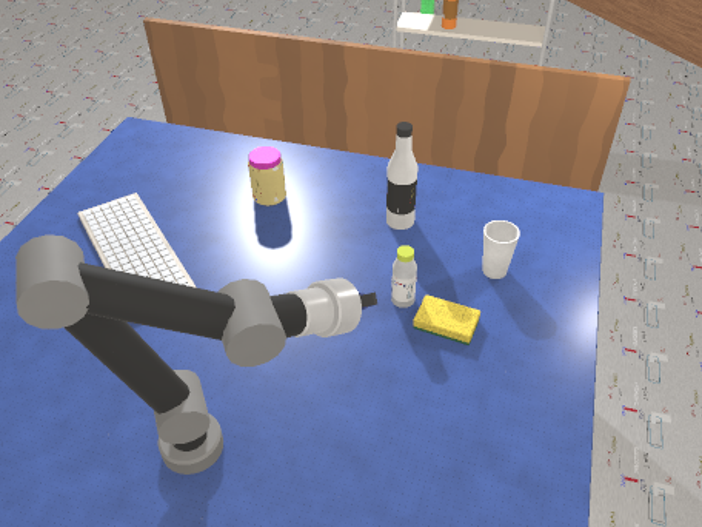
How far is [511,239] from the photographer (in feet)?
4.167

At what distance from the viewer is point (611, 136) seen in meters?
1.587

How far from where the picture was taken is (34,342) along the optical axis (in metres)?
1.197

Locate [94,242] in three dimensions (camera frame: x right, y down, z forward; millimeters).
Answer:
(-519, -42, 1369)

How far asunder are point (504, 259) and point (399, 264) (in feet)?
0.699

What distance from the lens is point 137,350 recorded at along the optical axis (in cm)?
83.8

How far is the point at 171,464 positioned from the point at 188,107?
1186mm

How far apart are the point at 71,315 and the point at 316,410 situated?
463 millimetres

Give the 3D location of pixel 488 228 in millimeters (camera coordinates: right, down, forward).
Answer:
(260, -65, 1266)

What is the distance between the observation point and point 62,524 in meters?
0.952

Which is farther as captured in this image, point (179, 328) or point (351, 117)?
point (351, 117)

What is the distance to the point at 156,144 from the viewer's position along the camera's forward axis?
165.4cm

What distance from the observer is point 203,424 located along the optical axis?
3.104ft

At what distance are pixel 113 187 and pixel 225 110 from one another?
1.529ft

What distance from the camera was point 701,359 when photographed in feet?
7.363

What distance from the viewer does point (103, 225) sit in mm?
1403

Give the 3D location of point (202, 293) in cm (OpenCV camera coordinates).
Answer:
(-17.1, 3.5, 77.6)

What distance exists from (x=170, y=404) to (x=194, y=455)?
0.121 metres

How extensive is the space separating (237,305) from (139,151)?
0.986m
